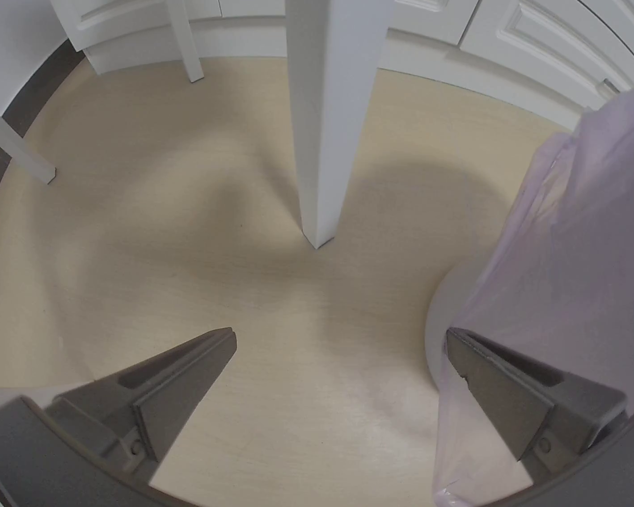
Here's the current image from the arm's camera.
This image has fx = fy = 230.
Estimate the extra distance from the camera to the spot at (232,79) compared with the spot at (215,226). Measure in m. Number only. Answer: 0.070
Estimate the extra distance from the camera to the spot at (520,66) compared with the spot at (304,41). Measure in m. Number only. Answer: 0.184
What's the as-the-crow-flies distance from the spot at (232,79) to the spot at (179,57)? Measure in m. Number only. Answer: 0.173
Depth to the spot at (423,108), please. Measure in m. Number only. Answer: 0.306
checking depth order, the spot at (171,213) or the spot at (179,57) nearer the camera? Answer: spot at (171,213)
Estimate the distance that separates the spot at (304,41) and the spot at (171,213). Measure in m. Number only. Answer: 0.259
